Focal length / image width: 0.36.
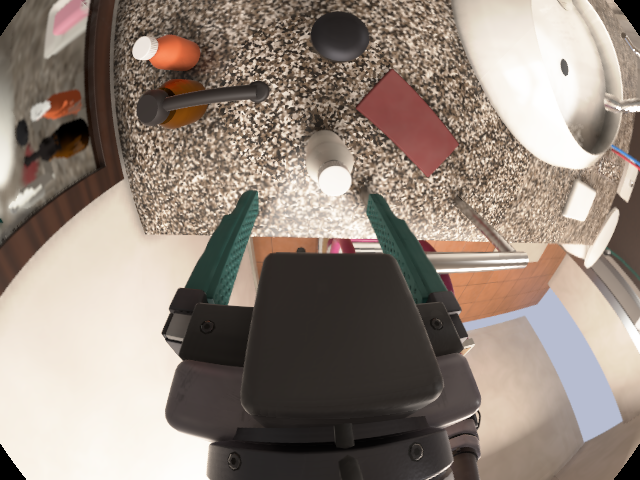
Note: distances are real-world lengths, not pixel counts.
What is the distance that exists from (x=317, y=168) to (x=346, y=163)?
0.032 metres

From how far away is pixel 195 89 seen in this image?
0.785ft

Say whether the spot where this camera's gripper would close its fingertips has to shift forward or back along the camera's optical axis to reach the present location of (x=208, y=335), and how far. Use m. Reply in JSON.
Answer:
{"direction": "back", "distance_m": 0.113}

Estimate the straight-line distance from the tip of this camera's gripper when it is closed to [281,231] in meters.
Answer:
0.271

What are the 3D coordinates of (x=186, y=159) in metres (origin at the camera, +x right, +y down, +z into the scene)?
(-0.232, -0.140, 0.333)

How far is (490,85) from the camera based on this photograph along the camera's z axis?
0.248 m

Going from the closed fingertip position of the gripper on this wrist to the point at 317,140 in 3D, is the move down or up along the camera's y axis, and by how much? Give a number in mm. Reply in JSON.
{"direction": "up", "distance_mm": 94}

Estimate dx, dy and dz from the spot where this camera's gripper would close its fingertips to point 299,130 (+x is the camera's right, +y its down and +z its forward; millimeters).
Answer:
(-27, -140, 157)

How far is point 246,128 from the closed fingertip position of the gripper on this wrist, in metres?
0.235

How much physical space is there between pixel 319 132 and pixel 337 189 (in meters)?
0.144

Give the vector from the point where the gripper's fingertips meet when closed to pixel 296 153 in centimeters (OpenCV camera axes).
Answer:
(-3.3, -10.9, 17.9)

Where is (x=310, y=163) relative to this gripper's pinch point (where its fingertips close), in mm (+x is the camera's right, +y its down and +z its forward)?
(-6, -57, 79)

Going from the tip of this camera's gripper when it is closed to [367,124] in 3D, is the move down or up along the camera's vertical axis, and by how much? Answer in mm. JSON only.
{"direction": "up", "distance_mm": 152}

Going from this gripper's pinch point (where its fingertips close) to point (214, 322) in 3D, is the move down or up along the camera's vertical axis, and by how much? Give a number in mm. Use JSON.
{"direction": "down", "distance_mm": 52}

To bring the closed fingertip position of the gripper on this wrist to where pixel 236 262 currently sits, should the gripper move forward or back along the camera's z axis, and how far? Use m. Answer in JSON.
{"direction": "back", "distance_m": 0.058}

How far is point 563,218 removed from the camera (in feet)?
1.435

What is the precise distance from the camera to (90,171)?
219mm

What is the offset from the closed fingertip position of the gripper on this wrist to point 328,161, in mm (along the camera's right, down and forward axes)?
(13, -49, 50)

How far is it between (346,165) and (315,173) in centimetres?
3.5

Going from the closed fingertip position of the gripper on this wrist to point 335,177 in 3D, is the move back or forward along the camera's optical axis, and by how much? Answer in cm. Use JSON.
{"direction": "forward", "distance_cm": 4.1}
